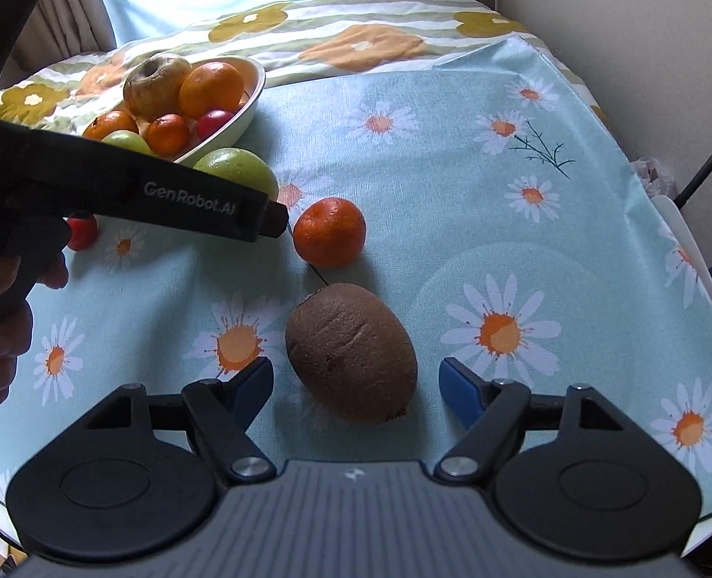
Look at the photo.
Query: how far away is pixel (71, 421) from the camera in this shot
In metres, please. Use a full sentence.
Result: The distance between the lens and pixel (71, 421) is 0.16 metres.
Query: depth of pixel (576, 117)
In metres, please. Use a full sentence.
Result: Along the camera's viewing axis, pixel (576, 117) is 0.23 metres out.
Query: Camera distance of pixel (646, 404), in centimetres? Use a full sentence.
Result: Pixel (646, 404) appears at a camera distance of 14 centimetres.
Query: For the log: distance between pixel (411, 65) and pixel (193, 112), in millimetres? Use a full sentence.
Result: The segment joining pixel (411, 65) and pixel (193, 112) has a length of 537 millimetres.
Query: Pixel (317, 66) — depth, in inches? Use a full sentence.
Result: The camera sees pixel (317, 66) at a depth of 24 inches.
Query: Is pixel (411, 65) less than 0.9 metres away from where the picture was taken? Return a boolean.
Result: True
